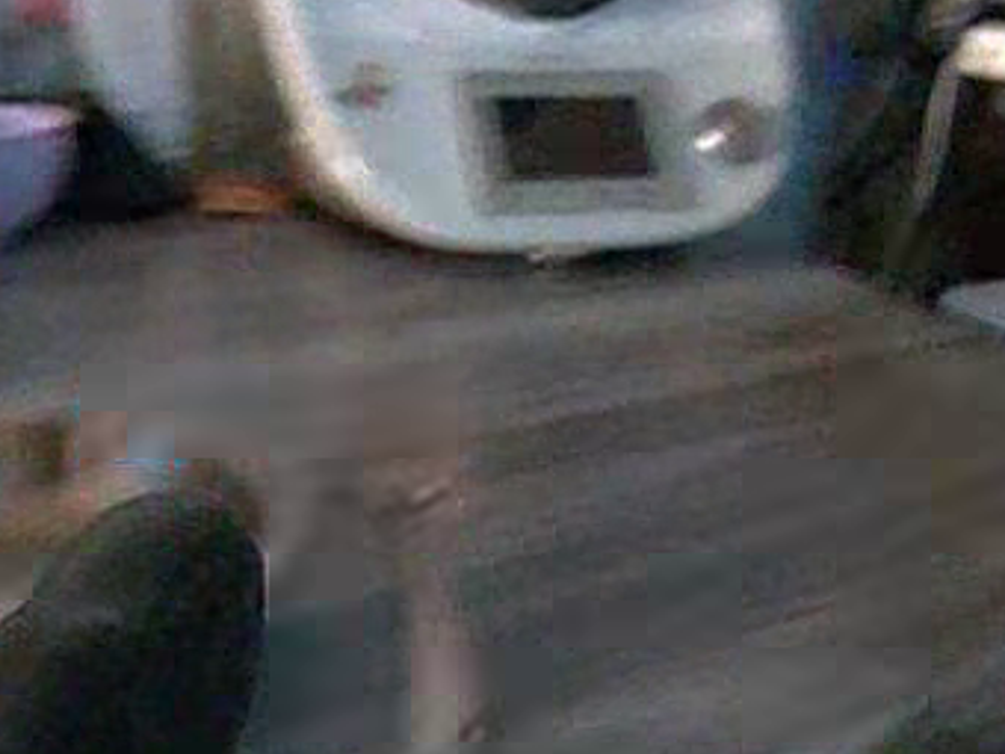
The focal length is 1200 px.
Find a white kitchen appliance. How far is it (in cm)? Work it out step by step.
Position in the image: (521, 45)
Edge pixels: (258, 28), (790, 28)
Apparent span = 790 − 258 = 532 px
Actual span ≈ 29.5 cm
Depth = focal length × actual span / apparent span = 1200 × 29.5 / 532 = 66.5 cm
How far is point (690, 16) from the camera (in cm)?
66.7
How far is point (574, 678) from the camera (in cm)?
29.5
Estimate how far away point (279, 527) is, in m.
0.354
